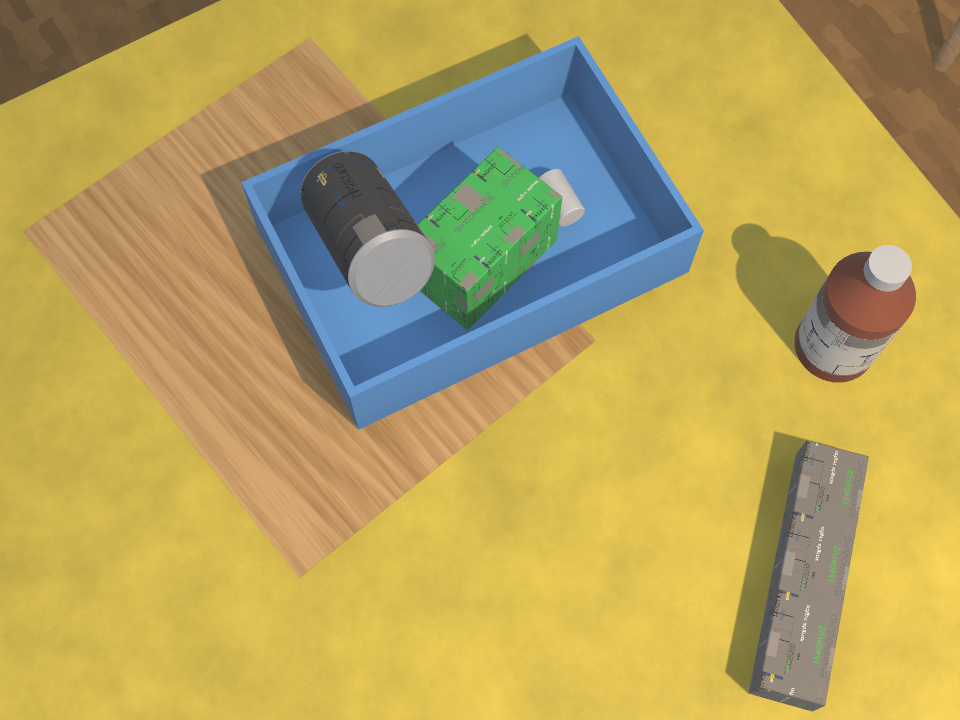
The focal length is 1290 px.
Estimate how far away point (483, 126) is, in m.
1.097
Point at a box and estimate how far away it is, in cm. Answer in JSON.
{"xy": [488, 235], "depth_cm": 98.3}
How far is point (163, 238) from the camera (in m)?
1.069
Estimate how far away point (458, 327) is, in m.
1.038
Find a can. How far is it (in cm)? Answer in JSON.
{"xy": [367, 229], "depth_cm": 90.9}
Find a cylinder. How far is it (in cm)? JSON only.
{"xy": [569, 197], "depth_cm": 105.4}
